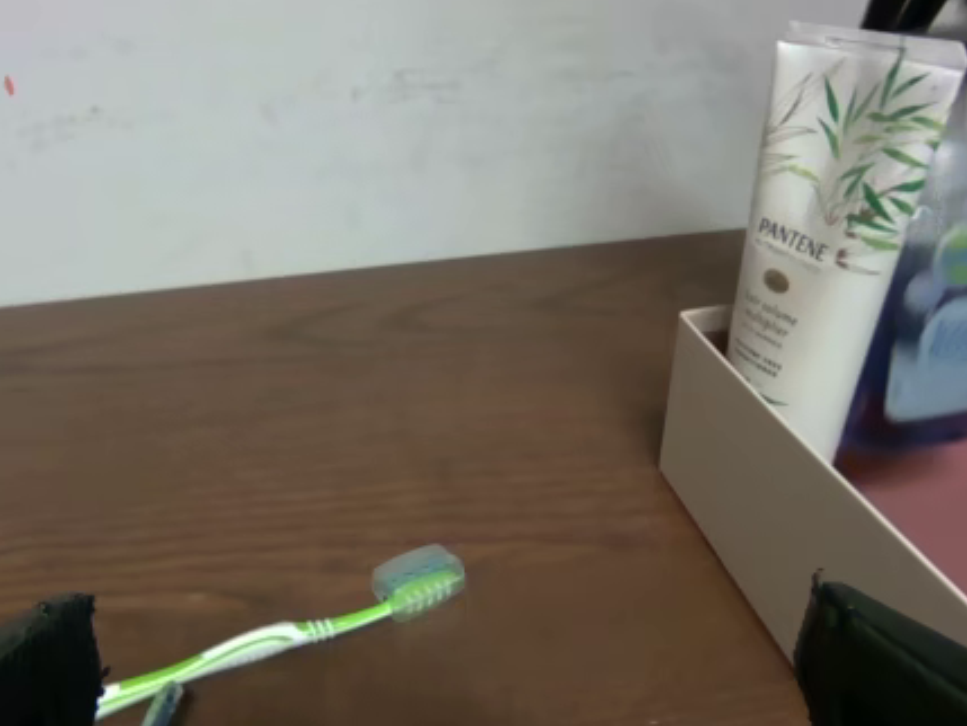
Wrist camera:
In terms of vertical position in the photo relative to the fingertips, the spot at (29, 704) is further down.
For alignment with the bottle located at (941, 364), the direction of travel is right.
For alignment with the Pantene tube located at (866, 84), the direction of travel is right.
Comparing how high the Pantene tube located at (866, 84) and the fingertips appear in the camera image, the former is higher.
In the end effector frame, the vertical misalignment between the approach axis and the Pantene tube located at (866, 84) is 2.0 inches up.
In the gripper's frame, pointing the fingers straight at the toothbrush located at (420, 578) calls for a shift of 0.2 inches left and 5.9 inches down.
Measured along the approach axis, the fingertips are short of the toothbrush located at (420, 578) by 6.9 inches.
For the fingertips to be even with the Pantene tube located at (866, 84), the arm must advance 7.0 inches.
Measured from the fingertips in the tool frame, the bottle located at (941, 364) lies 8.0 inches right, 2.1 inches down and 7.5 inches forward.
